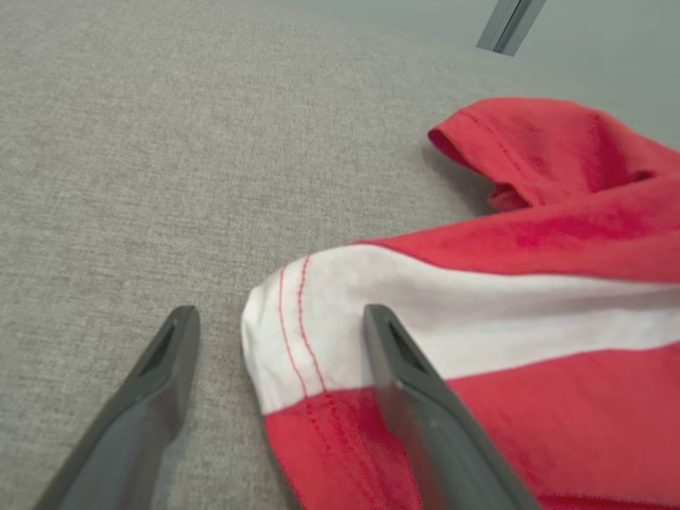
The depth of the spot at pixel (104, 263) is 4.4 inches.
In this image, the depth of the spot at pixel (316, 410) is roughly 3.7 inches.
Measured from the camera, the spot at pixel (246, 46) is 8.6 inches away.
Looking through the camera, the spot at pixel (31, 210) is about 4.5 inches away.
